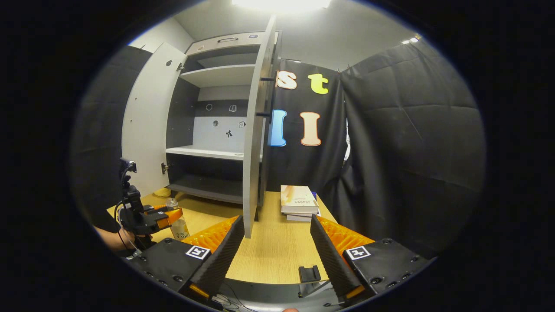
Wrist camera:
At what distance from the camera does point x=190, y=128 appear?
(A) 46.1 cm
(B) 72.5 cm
(B)
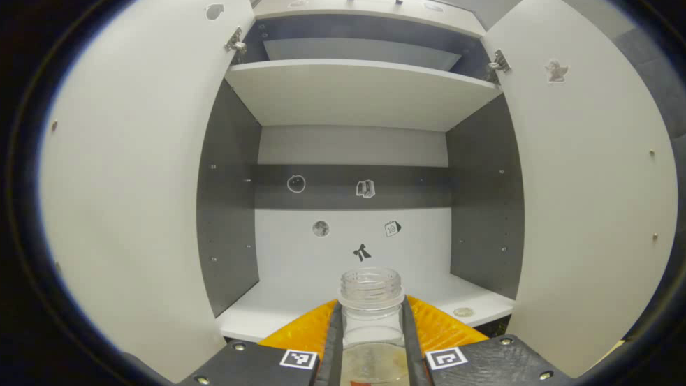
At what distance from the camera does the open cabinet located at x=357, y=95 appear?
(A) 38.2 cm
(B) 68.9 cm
(A)
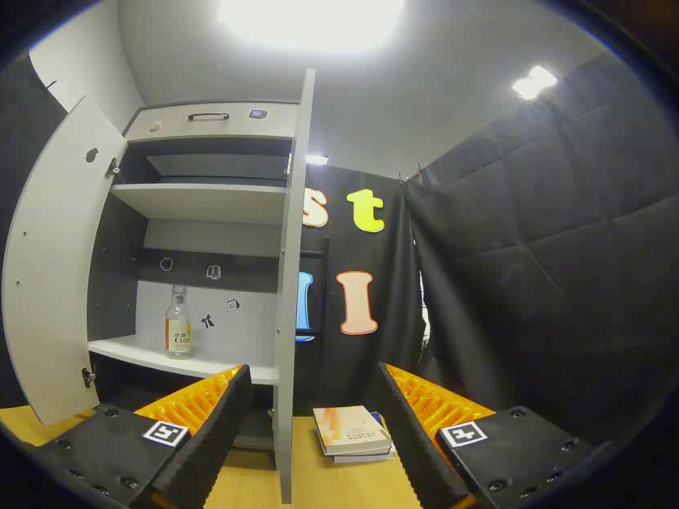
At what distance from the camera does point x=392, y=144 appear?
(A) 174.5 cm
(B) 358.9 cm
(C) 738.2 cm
(A)
